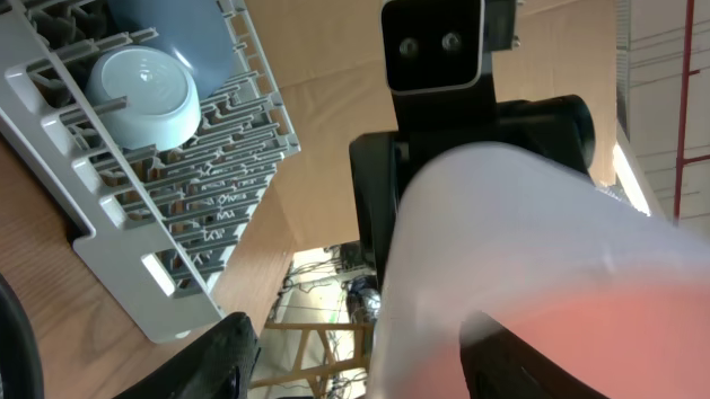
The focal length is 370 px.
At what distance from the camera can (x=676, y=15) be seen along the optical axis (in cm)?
274.2

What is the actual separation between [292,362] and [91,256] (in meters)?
2.211

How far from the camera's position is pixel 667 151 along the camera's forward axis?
125.59 inches

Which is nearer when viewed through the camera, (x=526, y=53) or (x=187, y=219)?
(x=187, y=219)

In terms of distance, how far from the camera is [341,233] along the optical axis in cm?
95.0

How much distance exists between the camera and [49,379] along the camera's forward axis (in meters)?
0.322

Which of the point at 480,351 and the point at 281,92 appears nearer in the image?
the point at 480,351

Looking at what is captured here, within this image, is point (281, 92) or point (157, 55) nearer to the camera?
point (157, 55)

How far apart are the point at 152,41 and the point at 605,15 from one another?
752mm

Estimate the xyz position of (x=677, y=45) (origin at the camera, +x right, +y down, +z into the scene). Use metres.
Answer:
(2.534, -1.209, 2.827)

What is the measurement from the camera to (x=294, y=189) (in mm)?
903

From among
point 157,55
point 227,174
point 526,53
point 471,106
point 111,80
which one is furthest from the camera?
point 526,53

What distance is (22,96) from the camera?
0.292m

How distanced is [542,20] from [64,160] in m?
0.762

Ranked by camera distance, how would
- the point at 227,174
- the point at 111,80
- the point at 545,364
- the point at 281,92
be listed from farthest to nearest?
the point at 281,92, the point at 227,174, the point at 111,80, the point at 545,364

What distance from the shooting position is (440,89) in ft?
0.551

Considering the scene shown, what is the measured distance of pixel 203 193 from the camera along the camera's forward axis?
0.556 meters

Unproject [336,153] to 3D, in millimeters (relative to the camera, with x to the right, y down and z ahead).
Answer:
(-41, -106, 852)

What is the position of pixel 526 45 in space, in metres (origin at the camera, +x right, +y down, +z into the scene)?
(0.329, -0.296, 0.696)

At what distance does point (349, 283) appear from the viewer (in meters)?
3.543

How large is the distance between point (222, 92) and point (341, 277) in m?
3.067

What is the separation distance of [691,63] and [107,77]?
3.976 metres

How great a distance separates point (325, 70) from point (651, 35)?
129.87 inches
